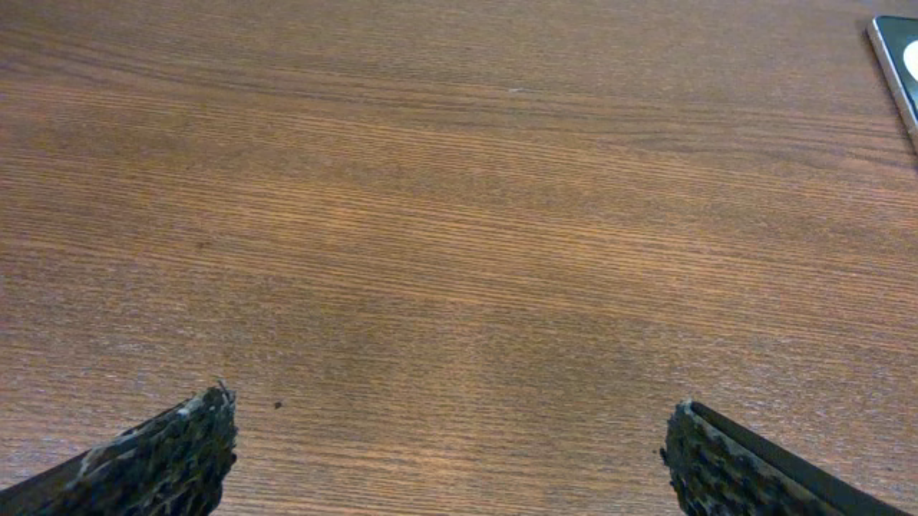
distance, fingertips to the phone at 891,30 (metres): 0.389
